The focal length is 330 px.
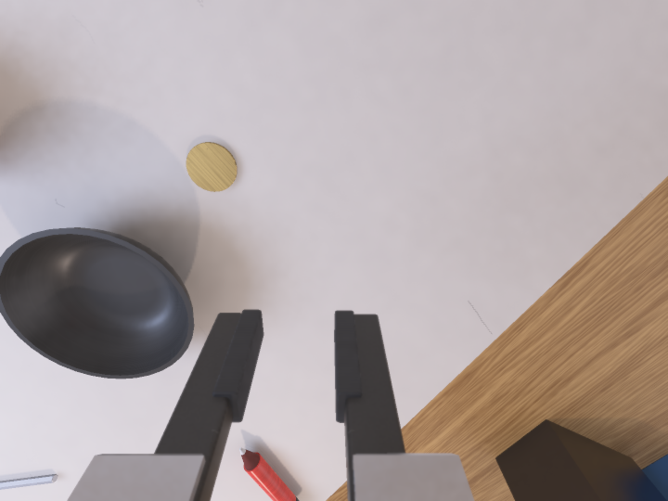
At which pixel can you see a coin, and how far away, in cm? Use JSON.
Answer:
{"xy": [211, 166], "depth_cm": 17.5}

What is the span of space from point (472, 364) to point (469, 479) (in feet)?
2.283

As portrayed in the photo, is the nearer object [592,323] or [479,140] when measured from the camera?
[479,140]

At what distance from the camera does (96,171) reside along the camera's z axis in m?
0.175

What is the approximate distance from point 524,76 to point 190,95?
0.534 ft

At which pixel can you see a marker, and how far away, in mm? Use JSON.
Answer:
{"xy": [265, 477], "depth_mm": 285}

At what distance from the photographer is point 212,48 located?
15.2 cm

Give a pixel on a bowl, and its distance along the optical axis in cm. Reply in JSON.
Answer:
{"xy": [96, 302], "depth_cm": 20.8}

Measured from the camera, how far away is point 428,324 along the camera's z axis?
0.765 ft

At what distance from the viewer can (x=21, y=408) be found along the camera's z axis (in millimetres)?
254

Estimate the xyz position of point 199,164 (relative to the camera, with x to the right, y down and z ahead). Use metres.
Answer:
(-0.070, -0.045, 0.174)

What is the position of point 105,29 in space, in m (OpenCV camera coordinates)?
(-0.101, -0.098, 0.147)

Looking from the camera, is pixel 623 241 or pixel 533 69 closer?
pixel 533 69

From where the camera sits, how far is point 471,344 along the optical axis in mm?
244

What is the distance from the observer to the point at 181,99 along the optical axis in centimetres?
16.1

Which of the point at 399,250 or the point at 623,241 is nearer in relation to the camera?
the point at 399,250

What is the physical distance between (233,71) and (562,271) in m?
0.228

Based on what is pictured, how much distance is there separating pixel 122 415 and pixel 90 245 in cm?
15.5

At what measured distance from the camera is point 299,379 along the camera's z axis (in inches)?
9.95

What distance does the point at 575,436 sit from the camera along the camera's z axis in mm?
1283
